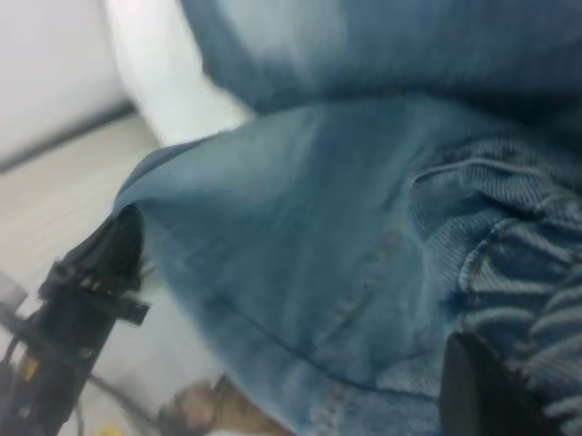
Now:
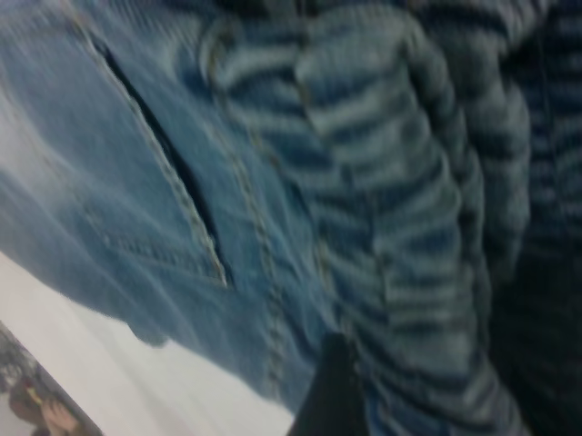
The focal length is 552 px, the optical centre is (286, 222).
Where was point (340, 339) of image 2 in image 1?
on the gripper
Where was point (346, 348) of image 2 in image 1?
on the gripper
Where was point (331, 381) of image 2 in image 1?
on the gripper
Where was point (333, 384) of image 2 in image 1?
on the gripper
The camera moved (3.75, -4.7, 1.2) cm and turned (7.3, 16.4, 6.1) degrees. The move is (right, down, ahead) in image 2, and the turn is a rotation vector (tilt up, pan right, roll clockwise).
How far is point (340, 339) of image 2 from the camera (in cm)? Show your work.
Same point in image 1: it moves with the camera, so can't triangulate
Depth by eye ≈ 11.9 cm
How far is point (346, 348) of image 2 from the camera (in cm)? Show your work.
Same point in image 1: it moves with the camera, so can't triangulate
Depth by eye ≈ 11.4 cm
